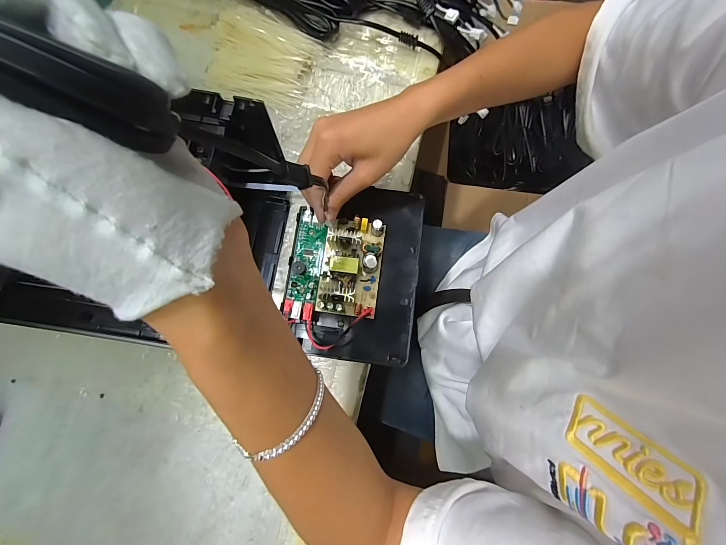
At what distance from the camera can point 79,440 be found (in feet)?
1.076

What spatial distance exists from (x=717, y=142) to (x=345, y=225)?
0.914 ft

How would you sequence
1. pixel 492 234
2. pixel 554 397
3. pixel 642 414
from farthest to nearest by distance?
1. pixel 492 234
2. pixel 554 397
3. pixel 642 414

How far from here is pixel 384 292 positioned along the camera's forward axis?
0.343 metres

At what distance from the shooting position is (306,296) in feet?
1.090

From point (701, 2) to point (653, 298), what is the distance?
0.714ft

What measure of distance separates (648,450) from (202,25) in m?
0.588

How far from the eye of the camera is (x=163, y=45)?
0.339ft

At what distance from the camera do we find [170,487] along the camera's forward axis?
318 millimetres

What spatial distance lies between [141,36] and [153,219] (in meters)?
0.058

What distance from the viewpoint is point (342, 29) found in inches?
16.26

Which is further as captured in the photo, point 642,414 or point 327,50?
point 327,50

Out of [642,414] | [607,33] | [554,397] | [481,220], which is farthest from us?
[481,220]

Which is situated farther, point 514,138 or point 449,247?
point 514,138

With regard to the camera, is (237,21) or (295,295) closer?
(295,295)

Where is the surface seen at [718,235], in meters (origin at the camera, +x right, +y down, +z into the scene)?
(0.198, -0.020, 0.181)

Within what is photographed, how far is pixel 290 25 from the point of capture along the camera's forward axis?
15.86 inches

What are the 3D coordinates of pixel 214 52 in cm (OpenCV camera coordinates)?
(-18.0, -26.8, 39.8)

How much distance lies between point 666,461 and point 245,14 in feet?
1.809

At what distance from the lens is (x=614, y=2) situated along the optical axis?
0.287 m

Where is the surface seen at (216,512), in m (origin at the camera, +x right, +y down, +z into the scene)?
(-0.142, 0.232, 0.318)

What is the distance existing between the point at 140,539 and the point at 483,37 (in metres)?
0.677

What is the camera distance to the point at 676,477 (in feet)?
0.540
